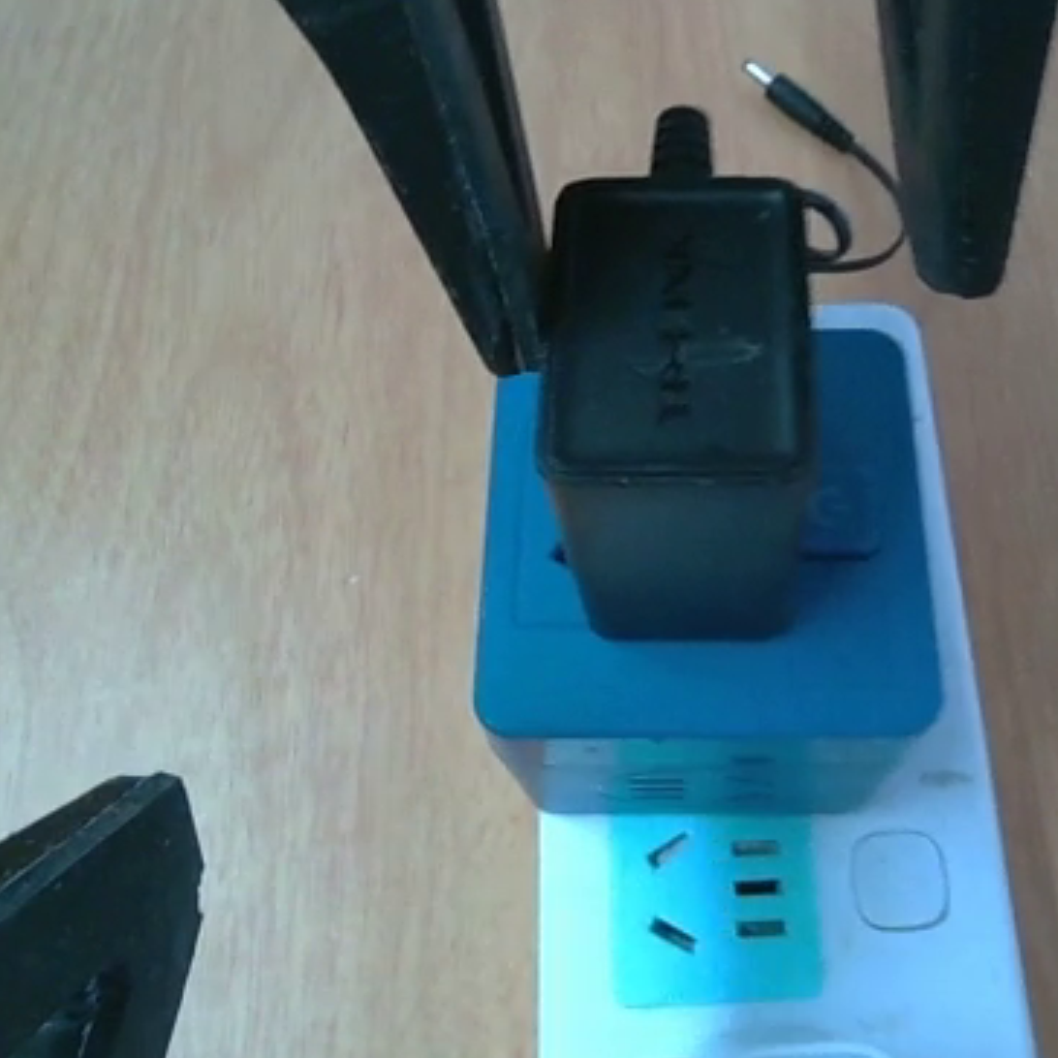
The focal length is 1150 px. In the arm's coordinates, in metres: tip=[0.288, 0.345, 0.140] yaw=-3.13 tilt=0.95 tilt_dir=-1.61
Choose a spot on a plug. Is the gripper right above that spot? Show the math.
Plug: at (672, 431)
Going straight down, the gripper lands at: (639, 942)
Offset right in the picture: about -0.002 m
Offset up in the picture: about 0.034 m
Picture right, in the arm's axes = (cos(yaw), sin(yaw)) = (cos(-3.13), sin(-3.13)) = (-1.000, -0.012)
Picture up, in the arm's axes = (-sin(yaw), cos(yaw)) = (0.012, -1.000)
Move = offset right * picture right + offset up * picture up = -0.002 * (-1.000, -0.012) + 0.034 * (0.012, -1.000) = (0.002, -0.034) m
New position = tip + move = (0.288, 0.345) + (0.002, -0.034) = (0.290, 0.311) m
Length of the move = sqrt(0.002^2 + (-0.034)^2) = 0.034 m
Lined up (within 0.02 m)? 0.034 >= 0.02, so no
